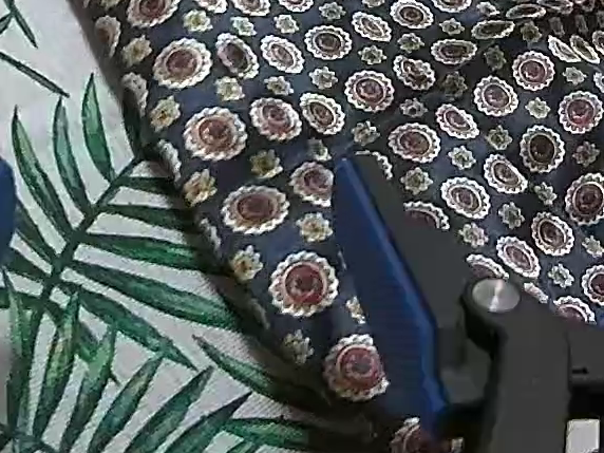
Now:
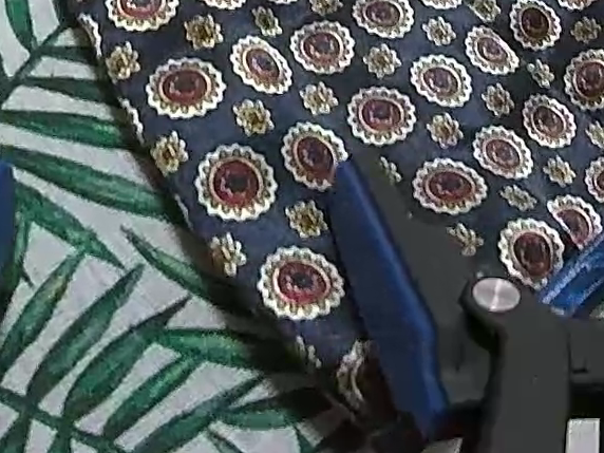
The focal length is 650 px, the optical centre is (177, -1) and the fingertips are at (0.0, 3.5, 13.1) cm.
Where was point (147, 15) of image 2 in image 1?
[221, 146]
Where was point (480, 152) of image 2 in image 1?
[503, 254]
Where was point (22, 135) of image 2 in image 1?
[106, 256]
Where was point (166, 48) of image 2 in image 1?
[237, 175]
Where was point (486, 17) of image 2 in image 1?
[499, 146]
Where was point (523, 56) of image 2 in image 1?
[531, 180]
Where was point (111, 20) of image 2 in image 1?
[189, 149]
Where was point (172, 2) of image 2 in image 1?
[242, 136]
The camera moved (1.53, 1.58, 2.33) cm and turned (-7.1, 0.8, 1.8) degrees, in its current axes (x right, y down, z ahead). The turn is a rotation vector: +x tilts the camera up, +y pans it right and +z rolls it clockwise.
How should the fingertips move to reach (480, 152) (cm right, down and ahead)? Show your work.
Match in image 1: (503, 254)
Lens distortion: too large to triangulate
Depth: about 13.5 cm
Right of the camera: about 7.0 cm
Down from the camera: about 3.5 cm
From the fingertips = (right, down, depth) - fingertips = (7.0, 3.5, 13.5) - (0.0, 3.5, 13.1) = (7.0, 0.0, 0.4) cm
If I closed now, would that point be between the fingertips? no
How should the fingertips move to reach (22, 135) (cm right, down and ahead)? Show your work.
Match in image 1: (106, 256)
Lens distortion: large, but it mostly cancels out here
Corrected for the turn = (106, 256) rotated by (7.1, -0.8, -1.8) degrees = (106, 169)
Disparity in x = 106 - 22 = 84 px
Pixels from centre = 106 - 177 = -71 px
Depth = (focal length * move right - pixels from centre * move ahead) / disparity = (650 * 1.53 - (-71) * 2.33) / 84 = (994.5 - (-165.43)) / 84 = 1159.93 / 84 = 13.8 cm
Right of the camera: about -3.4 cm
Down from the camera: about 3.0 cm
From the fingertips = (right, down, depth) - fingertips = (-3.4, 3.0, 13.8) - (0.0, 3.5, 13.1) = (-3.4, -0.5, 0.7) cm
If I closed now, would that point be between the fingertips? maybe
